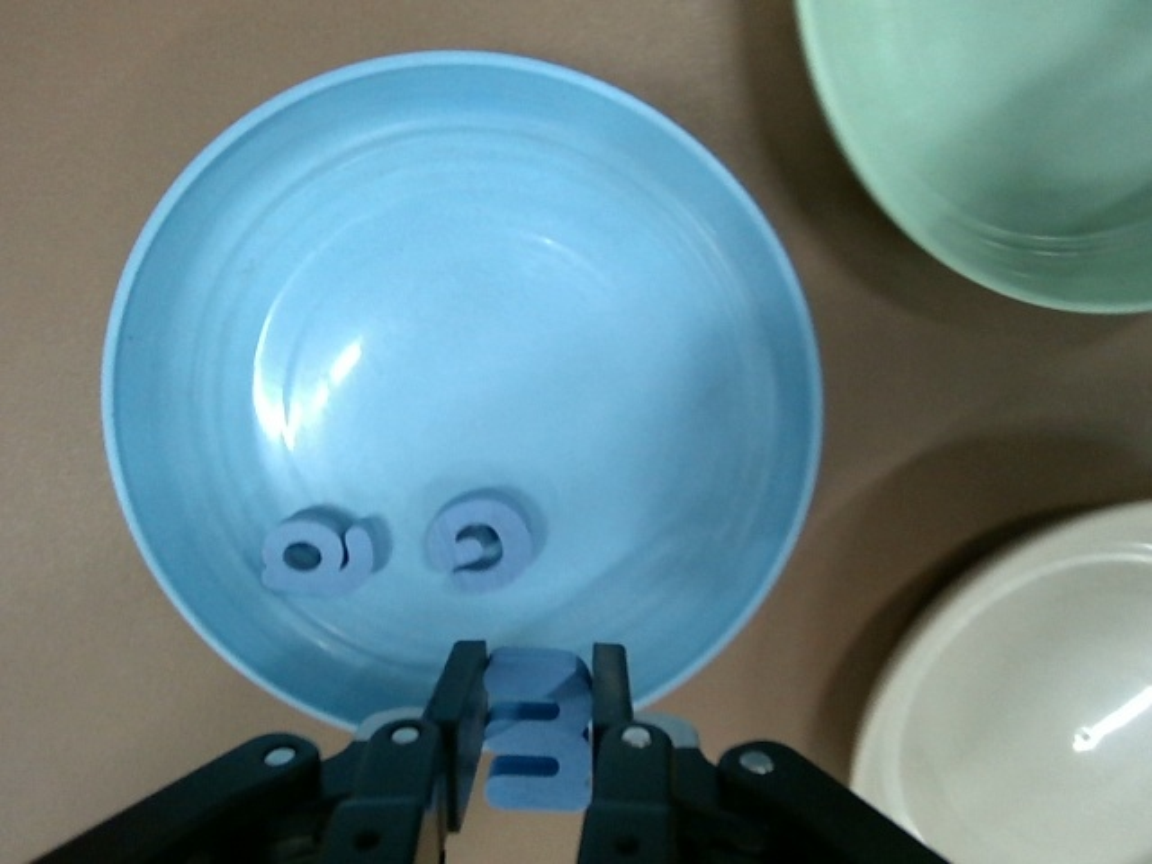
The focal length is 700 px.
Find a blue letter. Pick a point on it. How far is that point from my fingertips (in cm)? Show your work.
Where the fingertips would meet: pixel (537, 703), depth ≈ 16.4 cm
Blue letter: pixel (539, 729), depth ≈ 14.2 cm
Ahead = object depth - fingertip depth = 14.2 - 16.4 = -2.2 cm
Right of the fingertips ≈ 0.2 cm
Down from the fingertips ≈ -0.3 cm
Distance = sqrt(ahead^2 + right^2 + down^2) = sqrt((-2.2)^2 + 0.2^2 + (-0.3)^2) = 2.2 cm
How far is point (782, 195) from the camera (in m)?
0.209
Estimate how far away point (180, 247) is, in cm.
18.2
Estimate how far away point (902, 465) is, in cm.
23.2
